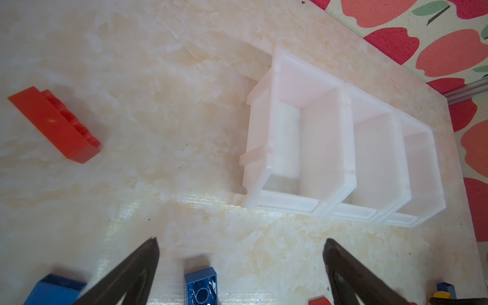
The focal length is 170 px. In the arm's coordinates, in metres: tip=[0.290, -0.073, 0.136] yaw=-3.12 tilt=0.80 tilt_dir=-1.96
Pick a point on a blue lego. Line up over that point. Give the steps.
Blue lego: pixel (200, 281)
Where the gripper would land: (199, 219)
Error right in the image: about 0.001 m
Error up in the image: about -0.054 m
Image right, in the arm's axes = (cos(yaw), sin(yaw)) = (cos(-3.12), sin(-3.12)) = (-1.000, -0.022)
Image up, in the arm's axes = (-sin(yaw), cos(yaw)) = (0.022, -1.000)
Move = error right * image right + error up * image up = 0.001 * (-1.000, -0.022) + (-0.054) * (0.022, -1.000) = (-0.002, 0.054) m
Goal = tip + move = (0.290, -0.073) + (-0.002, 0.054) = (0.288, -0.019) m
Distance to move = sqrt((-0.002)^2 + 0.054^2) = 0.054 m
Lined up before the move (within 0.02 m)? 0.054 >= 0.02, so no
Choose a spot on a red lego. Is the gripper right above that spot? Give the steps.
Red lego: pixel (44, 110)
Where the gripper would land: (199, 219)
Error right in the image: about -0.144 m
Error up in the image: about 0.093 m
Image right, in the arm's axes = (cos(yaw), sin(yaw)) = (cos(-3.12), sin(-3.12)) = (-1.000, -0.022)
Image up, in the arm's axes = (-sin(yaw), cos(yaw)) = (0.022, -1.000)
Move = error right * image right + error up * image up = -0.144 * (-1.000, -0.022) + 0.093 * (0.022, -1.000) = (0.146, -0.090) m
Goal = tip + move = (0.290, -0.073) + (0.146, -0.090) = (0.436, -0.163) m
Distance to move = sqrt(0.146^2 + (-0.090)^2) = 0.172 m
Lined up (within 0.02 m)? 0.172 >= 0.02, so no
